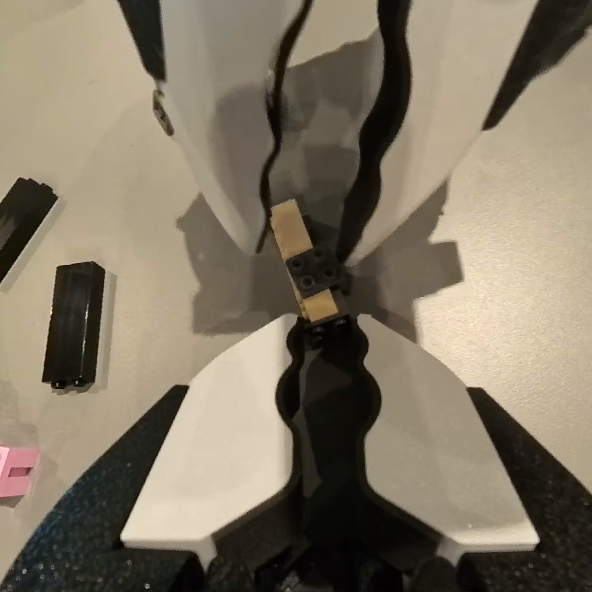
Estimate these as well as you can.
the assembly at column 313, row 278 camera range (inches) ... 5.4
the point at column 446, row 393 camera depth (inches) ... 3.5
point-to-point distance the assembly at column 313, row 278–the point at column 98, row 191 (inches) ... 4.7
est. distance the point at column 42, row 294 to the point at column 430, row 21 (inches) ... 6.8
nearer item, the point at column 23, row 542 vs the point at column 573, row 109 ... point at column 23, row 542
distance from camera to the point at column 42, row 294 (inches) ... 7.1
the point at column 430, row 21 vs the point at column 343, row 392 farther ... point at column 343, row 392
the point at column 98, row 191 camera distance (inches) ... 7.8
